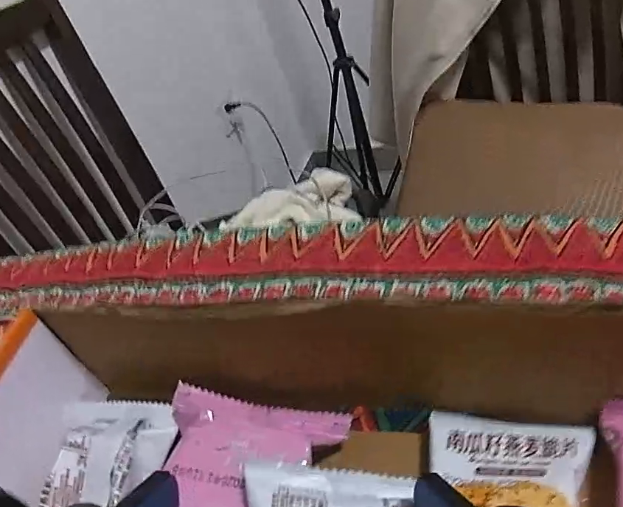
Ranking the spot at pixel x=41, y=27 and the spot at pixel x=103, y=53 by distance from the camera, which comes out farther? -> The spot at pixel x=103, y=53.
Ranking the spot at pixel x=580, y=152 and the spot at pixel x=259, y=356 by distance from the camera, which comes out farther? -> The spot at pixel x=580, y=152.
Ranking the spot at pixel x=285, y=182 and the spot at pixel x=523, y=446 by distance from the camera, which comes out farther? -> The spot at pixel x=285, y=182.
